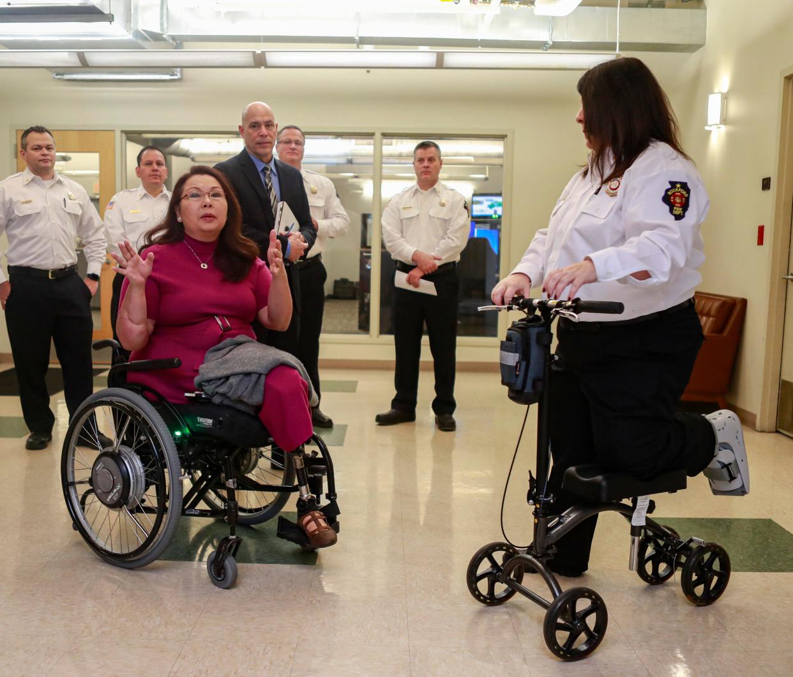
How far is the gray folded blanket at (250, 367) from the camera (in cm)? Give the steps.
Endpoints: (204, 358), (317, 405)
True size ≈ 35.7 cm
Size in pixels = √((317 - 204)² + (405 - 358)²) = 122 px
Focal length ≈ 820 px
Distance from the camera = focal length · true size / size in pixels = 820 · 35.7 / 122 = 240.0 cm
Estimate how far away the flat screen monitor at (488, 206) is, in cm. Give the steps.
Endpoints: (470, 206), (502, 206)
True size ≈ 27.7 cm
Size in pixels = 502 - 470 = 32 px
Distance from the camera = focal length · true size / size in pixels = 820 · 27.7 / 32 = 709.8 cm
